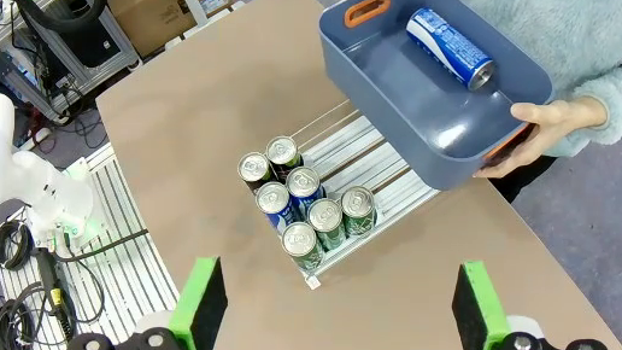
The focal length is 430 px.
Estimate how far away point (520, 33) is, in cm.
61.0
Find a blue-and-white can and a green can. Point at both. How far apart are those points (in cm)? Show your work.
Blue-and-white can: pixel (451, 48), depth ≈ 56.6 cm
Green can: pixel (301, 246), depth ≈ 62.3 cm
Difference across the image ≈ 34.8 cm
Depth difference = 62.3 - 56.6 = 5.7 cm
Total distance = √(difference across the image² + depth difference²) = √(34.8² + 5.7²) = 35.3 cm
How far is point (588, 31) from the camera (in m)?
0.52
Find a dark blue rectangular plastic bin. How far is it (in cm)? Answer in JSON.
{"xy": [444, 127], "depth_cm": 57.7}
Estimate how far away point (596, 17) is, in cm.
49.3
